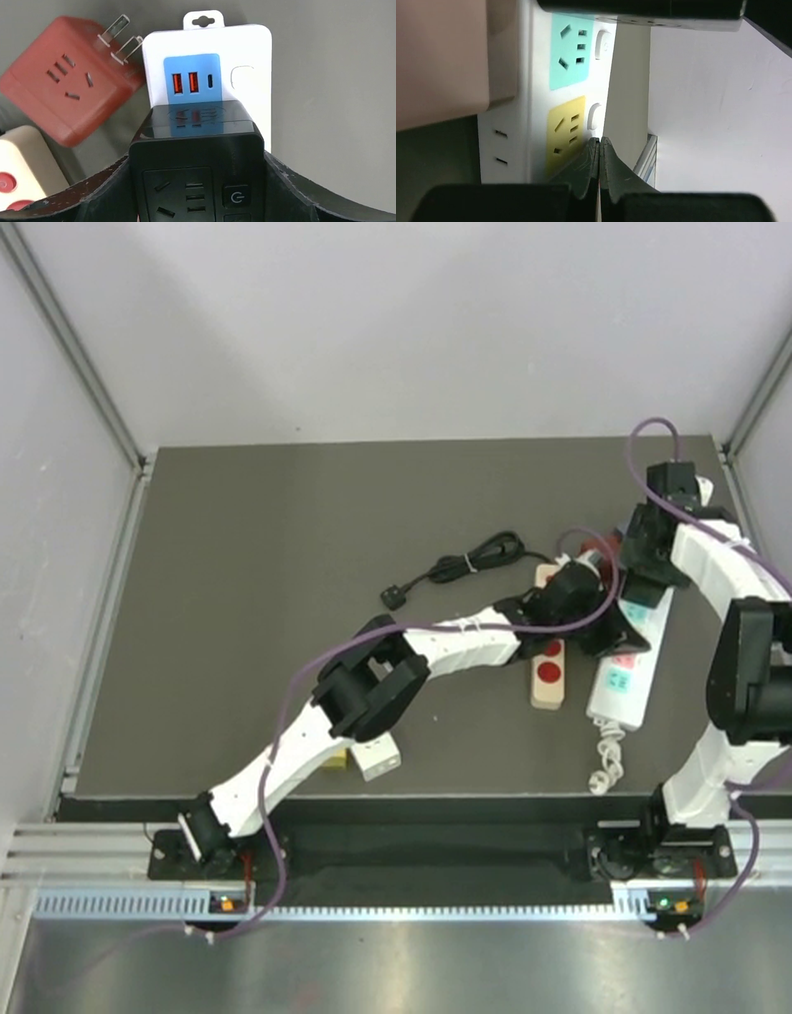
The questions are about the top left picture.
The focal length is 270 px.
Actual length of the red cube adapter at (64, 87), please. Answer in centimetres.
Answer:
9.2 centimetres
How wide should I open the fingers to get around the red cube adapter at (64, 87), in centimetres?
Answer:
5.6 centimetres
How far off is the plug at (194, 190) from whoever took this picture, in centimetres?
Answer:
11.7 centimetres
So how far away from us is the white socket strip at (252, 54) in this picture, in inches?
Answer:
6.2 inches
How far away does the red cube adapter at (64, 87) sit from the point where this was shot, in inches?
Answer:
5.9 inches
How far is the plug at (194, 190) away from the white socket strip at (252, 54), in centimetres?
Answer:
8.7 centimetres
